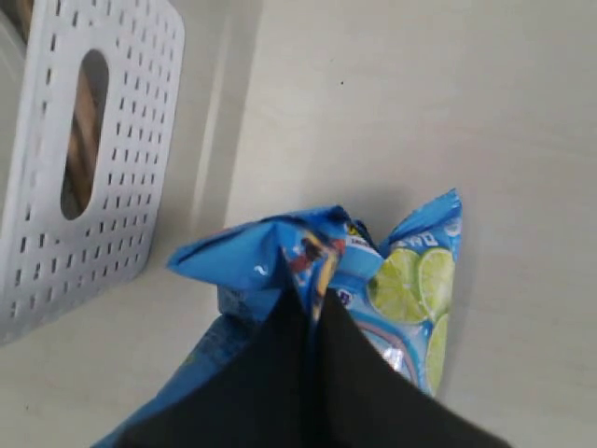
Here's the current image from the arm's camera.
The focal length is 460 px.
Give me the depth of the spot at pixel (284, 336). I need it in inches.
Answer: about 3.5 in
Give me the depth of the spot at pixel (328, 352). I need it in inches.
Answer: about 3.3 in
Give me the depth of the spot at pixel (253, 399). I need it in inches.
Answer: about 2.6 in
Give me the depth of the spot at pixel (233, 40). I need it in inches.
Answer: about 7.6 in
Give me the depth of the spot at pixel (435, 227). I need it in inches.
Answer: about 6.0 in
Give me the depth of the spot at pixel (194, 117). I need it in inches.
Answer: about 7.8 in
